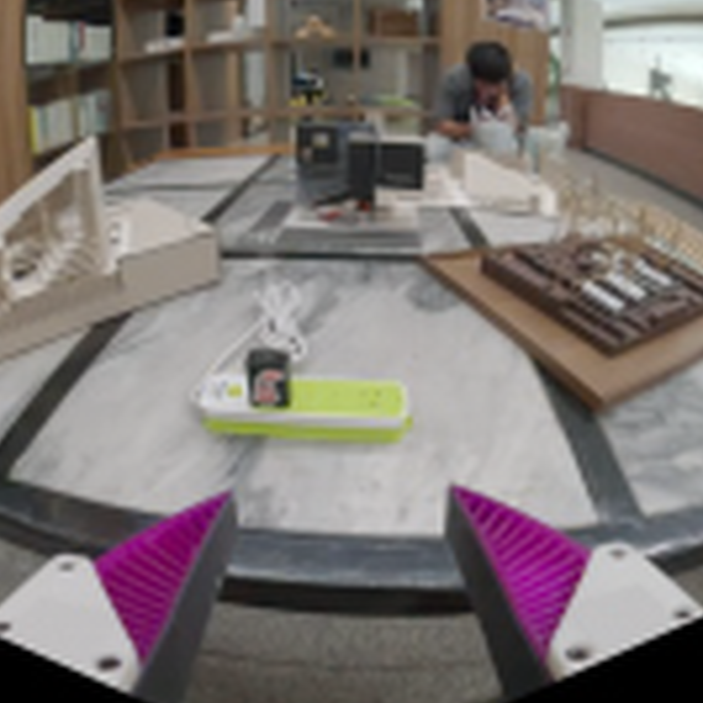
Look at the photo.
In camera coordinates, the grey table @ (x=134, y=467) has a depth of 0.382 m.
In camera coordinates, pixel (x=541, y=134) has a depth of 1.618 m.
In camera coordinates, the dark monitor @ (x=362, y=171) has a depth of 0.879 m.
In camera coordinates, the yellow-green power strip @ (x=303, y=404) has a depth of 0.428 m.
